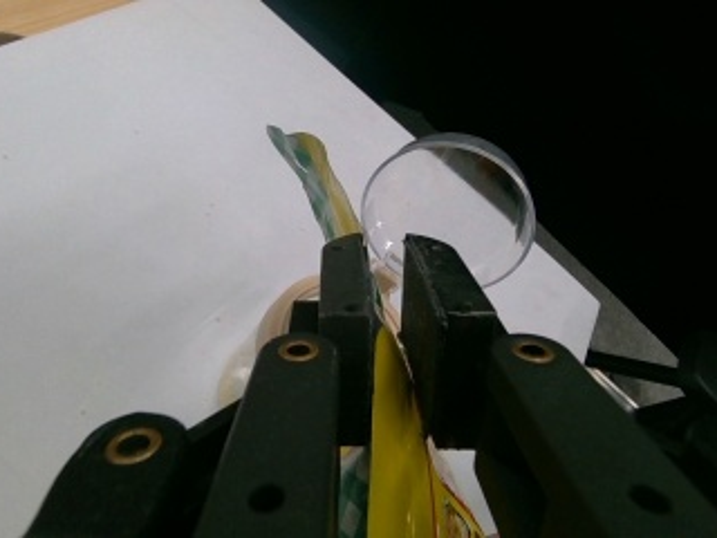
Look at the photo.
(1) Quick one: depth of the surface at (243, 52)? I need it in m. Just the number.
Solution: 0.435
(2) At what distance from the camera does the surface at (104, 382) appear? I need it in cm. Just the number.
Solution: 26.0
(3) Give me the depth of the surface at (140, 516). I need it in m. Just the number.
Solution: 0.048
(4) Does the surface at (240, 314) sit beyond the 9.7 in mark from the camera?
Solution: yes
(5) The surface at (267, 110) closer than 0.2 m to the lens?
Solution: no
